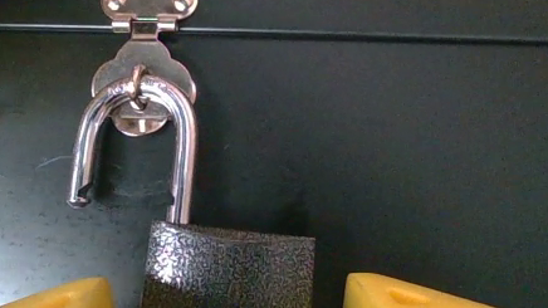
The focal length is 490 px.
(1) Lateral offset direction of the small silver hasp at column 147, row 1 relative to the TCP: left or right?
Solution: Left.
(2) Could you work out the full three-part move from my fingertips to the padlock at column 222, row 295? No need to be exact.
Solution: 0 cm to the left, 1 cm up and 1 cm back.
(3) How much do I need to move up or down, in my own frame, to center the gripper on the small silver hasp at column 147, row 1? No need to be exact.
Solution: 5 cm up.
